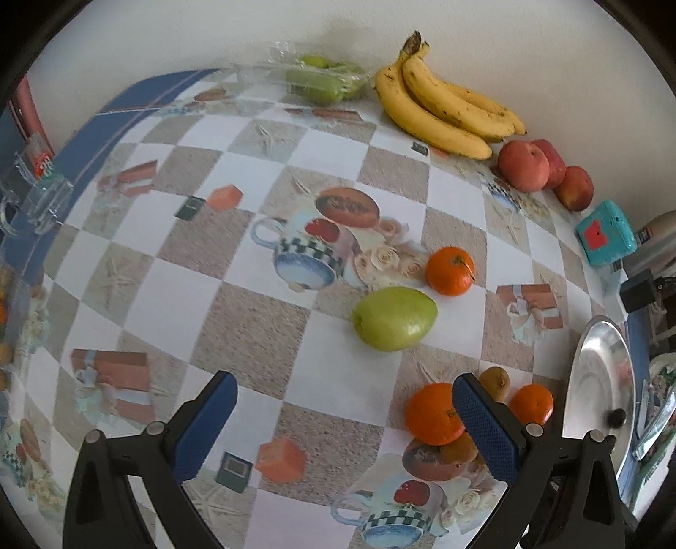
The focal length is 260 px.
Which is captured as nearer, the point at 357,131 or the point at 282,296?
the point at 282,296

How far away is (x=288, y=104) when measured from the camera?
0.26 meters

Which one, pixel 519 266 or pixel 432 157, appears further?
pixel 432 157

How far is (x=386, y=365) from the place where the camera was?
0.17 m

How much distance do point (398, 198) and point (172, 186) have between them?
211 millimetres

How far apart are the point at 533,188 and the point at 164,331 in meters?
0.41

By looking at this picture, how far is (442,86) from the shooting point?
213 mm

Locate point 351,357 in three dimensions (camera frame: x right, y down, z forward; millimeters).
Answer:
(6, 39, 164)

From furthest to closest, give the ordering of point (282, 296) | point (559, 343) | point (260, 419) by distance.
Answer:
point (559, 343) > point (282, 296) > point (260, 419)

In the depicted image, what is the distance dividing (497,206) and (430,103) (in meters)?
0.14

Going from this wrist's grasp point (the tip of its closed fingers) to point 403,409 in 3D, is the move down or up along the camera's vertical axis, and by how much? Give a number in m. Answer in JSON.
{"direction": "down", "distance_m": 0.039}

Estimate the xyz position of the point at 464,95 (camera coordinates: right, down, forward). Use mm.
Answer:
(156, -259, 230)

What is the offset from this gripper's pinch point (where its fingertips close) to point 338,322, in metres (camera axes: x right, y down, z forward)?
(-0.002, -0.018, 0.041)

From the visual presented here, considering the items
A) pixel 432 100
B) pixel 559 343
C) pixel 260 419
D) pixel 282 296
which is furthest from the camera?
pixel 432 100

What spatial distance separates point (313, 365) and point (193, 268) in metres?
0.11

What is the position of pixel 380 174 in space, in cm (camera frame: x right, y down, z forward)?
(3.5, -11.6, 22.3)

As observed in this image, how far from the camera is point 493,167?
27.6 centimetres

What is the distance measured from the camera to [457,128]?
0.24 meters

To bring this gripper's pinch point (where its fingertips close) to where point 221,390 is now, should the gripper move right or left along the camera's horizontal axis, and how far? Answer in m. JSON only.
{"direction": "left", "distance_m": 0.047}

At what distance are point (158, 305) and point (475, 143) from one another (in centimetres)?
35.8

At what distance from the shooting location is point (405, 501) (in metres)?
0.13

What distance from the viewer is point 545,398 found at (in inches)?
5.57

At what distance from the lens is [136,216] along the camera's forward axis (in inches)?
6.81

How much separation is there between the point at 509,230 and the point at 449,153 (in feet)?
0.39

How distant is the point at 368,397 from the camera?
156 millimetres

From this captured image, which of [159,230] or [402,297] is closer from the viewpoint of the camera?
[402,297]

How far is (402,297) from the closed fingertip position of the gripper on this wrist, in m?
0.05
